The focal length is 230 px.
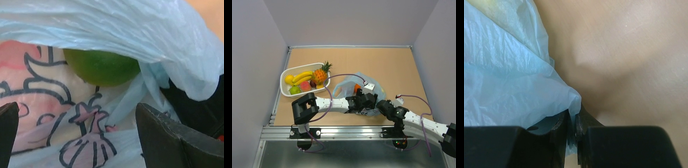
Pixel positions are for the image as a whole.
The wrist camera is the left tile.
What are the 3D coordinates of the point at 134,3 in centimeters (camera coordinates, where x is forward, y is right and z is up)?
(13.6, 1.3, 4.7)

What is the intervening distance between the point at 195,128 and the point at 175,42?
6.8cm

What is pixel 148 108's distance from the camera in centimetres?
13.5

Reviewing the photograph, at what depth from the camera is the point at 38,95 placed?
206 millimetres

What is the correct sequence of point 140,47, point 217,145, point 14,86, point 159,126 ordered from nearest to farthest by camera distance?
point 217,145 < point 159,126 < point 140,47 < point 14,86

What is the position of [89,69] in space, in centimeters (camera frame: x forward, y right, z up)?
(18.1, -1.8, 1.2)

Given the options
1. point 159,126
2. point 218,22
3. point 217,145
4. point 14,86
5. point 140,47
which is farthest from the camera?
point 218,22

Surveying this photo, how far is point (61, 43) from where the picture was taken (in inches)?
5.86

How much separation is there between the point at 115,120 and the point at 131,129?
17mm

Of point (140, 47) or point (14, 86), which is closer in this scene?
point (140, 47)

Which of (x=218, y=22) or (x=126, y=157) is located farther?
(x=218, y=22)

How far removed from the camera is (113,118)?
0.706 feet

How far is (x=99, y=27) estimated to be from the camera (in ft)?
0.470

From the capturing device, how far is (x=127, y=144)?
0.700 ft

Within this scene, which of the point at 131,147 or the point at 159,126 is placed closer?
the point at 159,126

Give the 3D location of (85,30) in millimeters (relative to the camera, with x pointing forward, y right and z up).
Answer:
(146, -17, 34)

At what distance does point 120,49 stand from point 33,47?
96mm

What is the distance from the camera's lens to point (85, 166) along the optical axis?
20.5 centimetres

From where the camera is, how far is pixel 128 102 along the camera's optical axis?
21.8 cm

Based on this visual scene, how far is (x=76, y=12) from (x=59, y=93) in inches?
3.71

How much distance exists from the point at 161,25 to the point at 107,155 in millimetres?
125

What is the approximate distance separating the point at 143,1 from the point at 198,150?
9.2 cm

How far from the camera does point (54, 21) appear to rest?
141 millimetres
